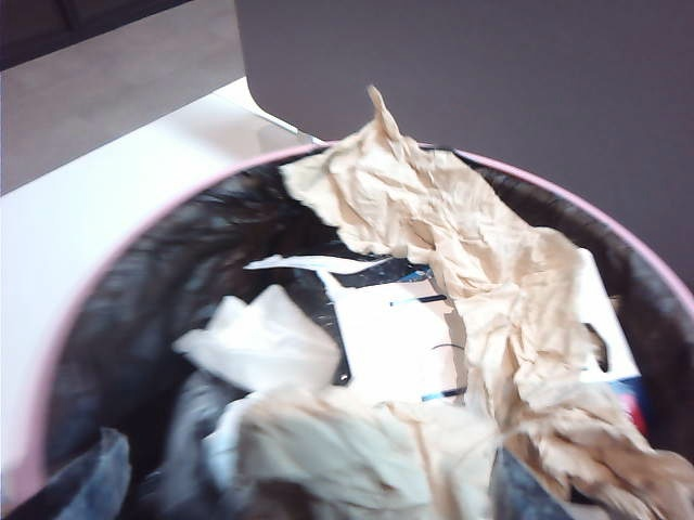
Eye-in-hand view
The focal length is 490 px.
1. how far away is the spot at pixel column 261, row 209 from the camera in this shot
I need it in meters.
About 0.242 m
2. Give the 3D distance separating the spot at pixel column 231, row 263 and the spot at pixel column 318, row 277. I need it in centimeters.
About 5.0 cm
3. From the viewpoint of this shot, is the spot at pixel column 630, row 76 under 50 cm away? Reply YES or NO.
YES
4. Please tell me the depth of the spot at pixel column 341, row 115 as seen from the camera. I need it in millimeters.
About 619 mm
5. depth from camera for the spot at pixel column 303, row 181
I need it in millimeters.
About 228 mm
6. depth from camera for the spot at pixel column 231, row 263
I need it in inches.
About 9.4 in
